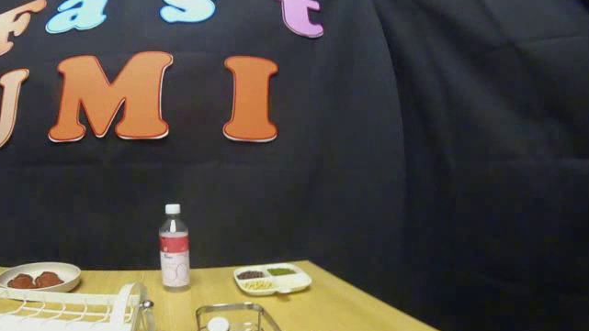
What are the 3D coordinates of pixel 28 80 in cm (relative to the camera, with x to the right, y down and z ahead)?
(-75.7, -35.7, 61.5)

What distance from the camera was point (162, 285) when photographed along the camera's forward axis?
539 millimetres

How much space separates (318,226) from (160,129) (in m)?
0.55

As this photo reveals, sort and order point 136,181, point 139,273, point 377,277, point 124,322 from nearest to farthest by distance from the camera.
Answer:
1. point 124,322
2. point 139,273
3. point 136,181
4. point 377,277

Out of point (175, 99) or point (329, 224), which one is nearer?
point (175, 99)

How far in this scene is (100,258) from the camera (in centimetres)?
64.6

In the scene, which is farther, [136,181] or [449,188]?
[449,188]

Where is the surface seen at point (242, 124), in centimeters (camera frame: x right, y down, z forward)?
(-14.2, -13.6, 83.5)

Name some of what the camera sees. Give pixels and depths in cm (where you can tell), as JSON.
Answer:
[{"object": "divided snack tray", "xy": [271, 278], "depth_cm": 58.0}, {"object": "white spoon handle", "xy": [219, 328], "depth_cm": 16.7}, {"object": "clear bottle", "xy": [175, 247]}]

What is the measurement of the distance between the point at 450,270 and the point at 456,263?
2.8 centimetres

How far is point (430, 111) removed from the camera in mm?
897

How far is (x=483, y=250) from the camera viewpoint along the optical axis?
71.2 centimetres

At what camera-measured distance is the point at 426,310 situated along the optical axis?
2.583 ft

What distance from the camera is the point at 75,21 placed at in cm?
68.7

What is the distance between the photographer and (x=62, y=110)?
0.65 metres

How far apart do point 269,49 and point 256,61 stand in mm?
76

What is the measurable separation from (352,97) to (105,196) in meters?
0.81

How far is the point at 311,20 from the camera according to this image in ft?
3.19
